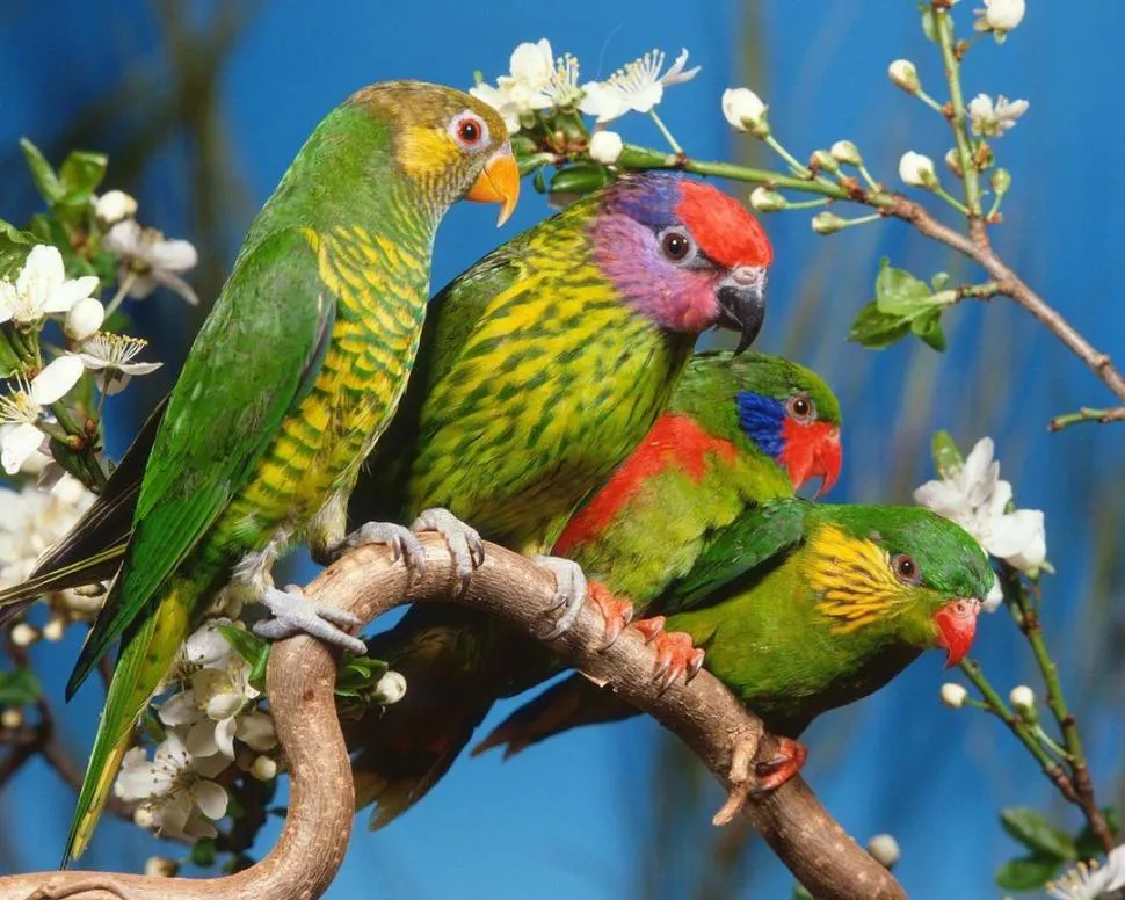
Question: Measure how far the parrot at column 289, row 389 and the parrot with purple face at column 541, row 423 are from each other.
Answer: 7 cm

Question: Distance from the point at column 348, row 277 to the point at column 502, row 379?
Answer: 5 cm

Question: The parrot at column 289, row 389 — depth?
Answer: 47 cm

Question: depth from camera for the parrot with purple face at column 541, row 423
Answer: 51 cm

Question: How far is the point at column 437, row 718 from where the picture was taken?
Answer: 56 cm

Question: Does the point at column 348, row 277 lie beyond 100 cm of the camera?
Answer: No

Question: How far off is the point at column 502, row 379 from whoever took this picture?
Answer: 51 cm

